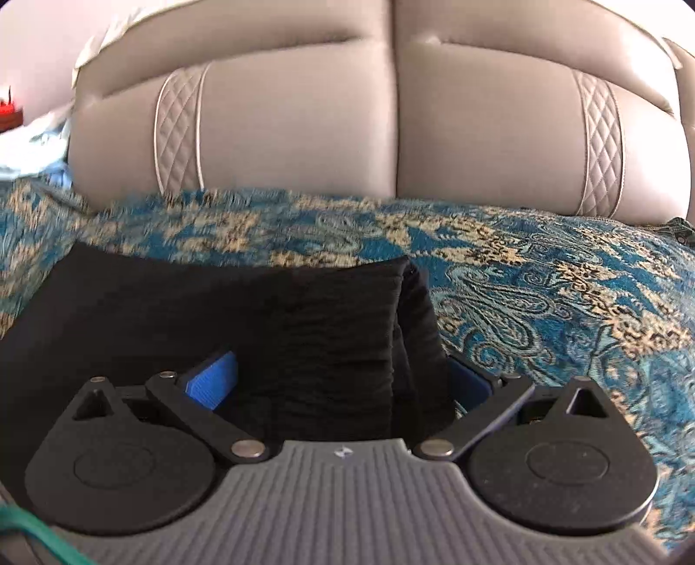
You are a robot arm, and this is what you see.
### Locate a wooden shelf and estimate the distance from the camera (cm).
Not in view

### Any padded headboard in view? (Y/N)
Y

### Using depth, how far is the spot at (101, 151) from the spot at (212, 190) in cm? No need to be exact.
28cm

### Tell me the distance from the viewpoint to the spot at (95, 137). Measure in cm. No need to be exact.
44cm

